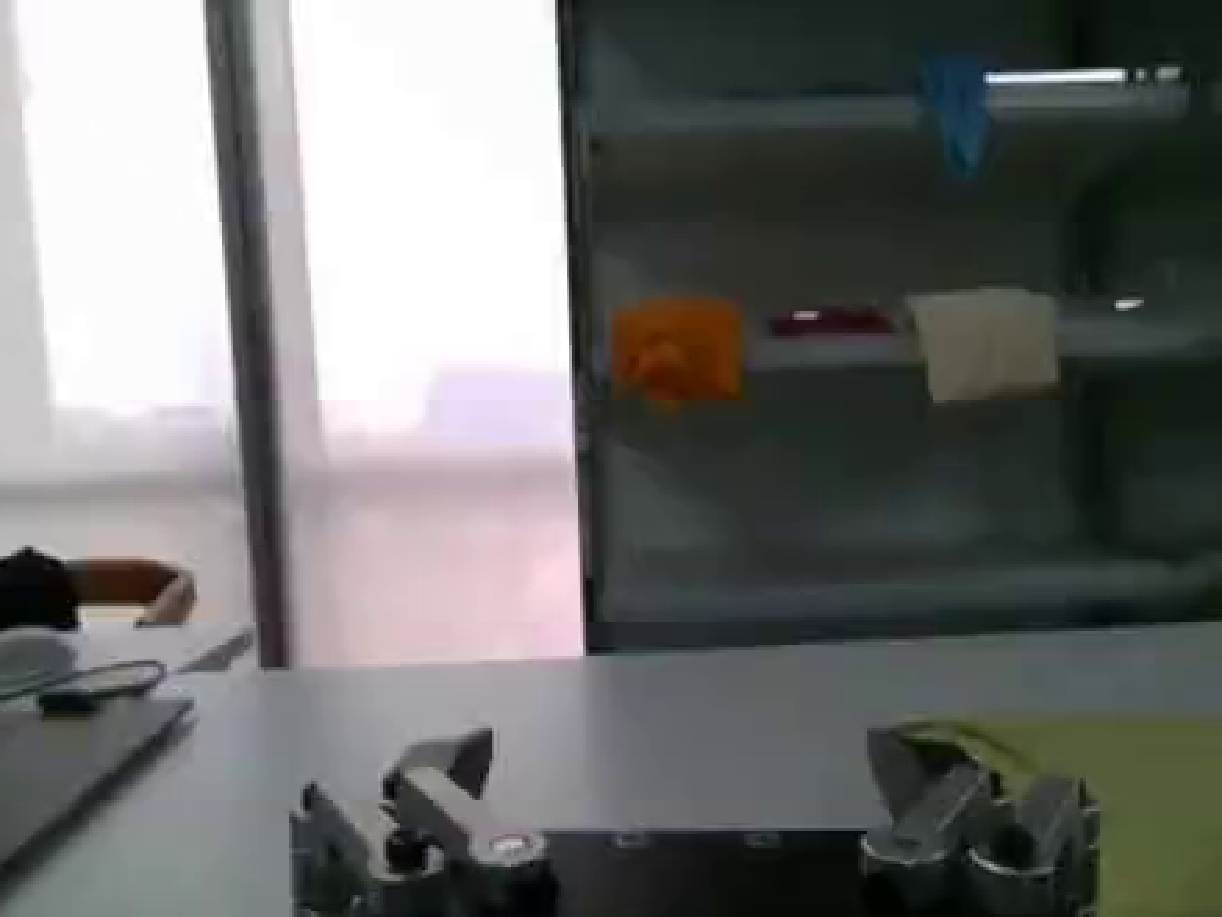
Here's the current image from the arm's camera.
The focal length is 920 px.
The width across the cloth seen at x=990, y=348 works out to 19 cm.
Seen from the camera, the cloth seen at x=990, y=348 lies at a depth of 131 cm.
